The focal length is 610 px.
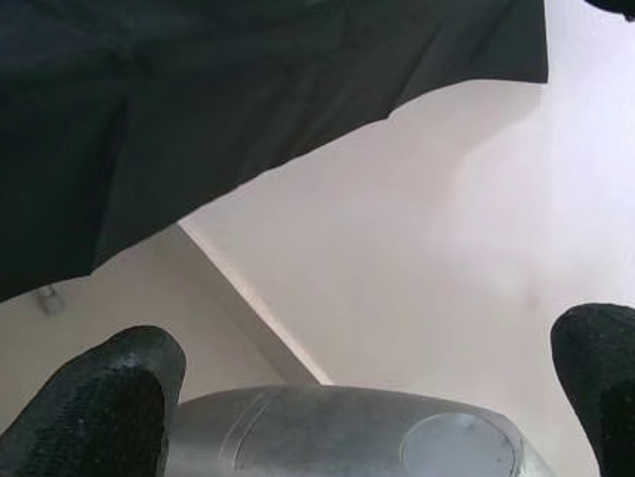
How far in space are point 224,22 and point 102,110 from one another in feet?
0.254

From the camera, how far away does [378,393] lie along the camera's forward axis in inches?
13.23

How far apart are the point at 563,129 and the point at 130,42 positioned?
1.734ft

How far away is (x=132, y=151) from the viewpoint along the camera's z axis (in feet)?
0.942

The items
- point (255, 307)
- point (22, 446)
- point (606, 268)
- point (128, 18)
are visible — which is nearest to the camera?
point (22, 446)

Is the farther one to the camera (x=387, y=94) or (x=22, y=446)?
(x=387, y=94)

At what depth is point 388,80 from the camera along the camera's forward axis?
467 millimetres

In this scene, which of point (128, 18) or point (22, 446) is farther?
point (128, 18)

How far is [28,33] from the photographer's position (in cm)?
22.3

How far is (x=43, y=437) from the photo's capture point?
0.222 feet

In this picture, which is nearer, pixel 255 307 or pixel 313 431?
pixel 313 431

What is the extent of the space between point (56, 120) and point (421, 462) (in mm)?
218

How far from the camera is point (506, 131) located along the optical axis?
688 millimetres

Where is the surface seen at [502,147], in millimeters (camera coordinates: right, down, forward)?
(214, -106, 701)

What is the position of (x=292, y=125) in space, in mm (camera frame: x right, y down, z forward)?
(-16, -72, 388)

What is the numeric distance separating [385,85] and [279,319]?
2.311ft

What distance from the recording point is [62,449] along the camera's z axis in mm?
67

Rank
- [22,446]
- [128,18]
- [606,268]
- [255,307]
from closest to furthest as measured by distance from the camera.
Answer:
[22,446], [128,18], [606,268], [255,307]

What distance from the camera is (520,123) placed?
675 mm

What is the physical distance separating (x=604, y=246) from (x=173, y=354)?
0.702 meters

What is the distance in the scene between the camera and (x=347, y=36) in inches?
14.57

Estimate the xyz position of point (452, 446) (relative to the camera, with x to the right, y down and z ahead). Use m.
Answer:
(0.064, 0.099, 0.280)
